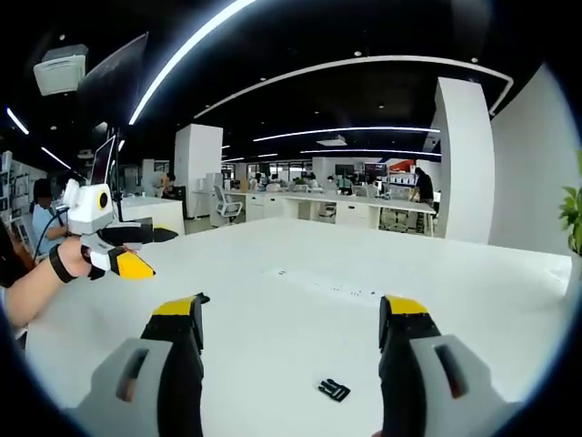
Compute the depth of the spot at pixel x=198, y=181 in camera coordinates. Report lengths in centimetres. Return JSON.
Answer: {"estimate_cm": 441.8}
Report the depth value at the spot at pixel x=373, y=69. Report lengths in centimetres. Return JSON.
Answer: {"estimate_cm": 202.4}
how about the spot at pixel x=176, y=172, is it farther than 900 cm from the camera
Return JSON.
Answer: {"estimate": false}
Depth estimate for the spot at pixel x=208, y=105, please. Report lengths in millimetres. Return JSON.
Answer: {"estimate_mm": 3339}
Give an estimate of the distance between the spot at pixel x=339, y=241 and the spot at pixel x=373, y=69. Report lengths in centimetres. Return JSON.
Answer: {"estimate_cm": 287.4}
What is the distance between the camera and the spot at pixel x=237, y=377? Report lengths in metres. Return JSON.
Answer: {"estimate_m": 0.148}
